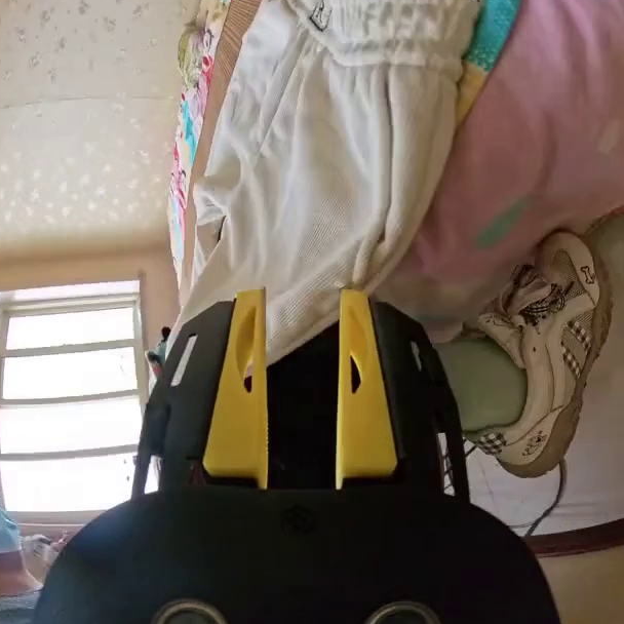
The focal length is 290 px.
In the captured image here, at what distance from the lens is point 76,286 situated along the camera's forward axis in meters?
1.962

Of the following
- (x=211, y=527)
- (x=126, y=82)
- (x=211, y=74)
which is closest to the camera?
(x=211, y=527)

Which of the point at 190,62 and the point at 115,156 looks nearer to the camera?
the point at 190,62

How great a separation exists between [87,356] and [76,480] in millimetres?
998

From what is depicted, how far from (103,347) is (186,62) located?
2142mm

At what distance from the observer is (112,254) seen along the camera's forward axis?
2.200 m

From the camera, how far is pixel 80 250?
2.021m

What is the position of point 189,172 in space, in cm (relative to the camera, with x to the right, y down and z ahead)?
(-55.3, -62.7, 114.0)

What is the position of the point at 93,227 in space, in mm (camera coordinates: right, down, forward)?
(-1793, -684, 1897)

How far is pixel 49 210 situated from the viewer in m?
1.553

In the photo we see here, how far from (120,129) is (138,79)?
35.9 centimetres

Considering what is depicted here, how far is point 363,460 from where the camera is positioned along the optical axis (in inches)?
2.50

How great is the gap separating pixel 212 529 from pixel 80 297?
2873mm

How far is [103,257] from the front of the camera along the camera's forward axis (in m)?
2.149

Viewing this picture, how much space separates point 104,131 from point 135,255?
1.197 metres

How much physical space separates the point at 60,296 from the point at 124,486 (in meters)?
1.693

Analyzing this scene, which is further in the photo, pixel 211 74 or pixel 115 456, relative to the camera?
pixel 115 456

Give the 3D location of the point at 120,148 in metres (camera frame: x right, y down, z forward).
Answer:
(-1.259, -1.073, 1.457)

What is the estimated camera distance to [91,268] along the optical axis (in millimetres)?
2066

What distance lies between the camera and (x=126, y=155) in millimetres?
1525

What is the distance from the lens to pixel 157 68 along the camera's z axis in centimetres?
111.5

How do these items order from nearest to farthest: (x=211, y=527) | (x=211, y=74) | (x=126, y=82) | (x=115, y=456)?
(x=211, y=527), (x=211, y=74), (x=126, y=82), (x=115, y=456)

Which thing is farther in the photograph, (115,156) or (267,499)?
(115,156)
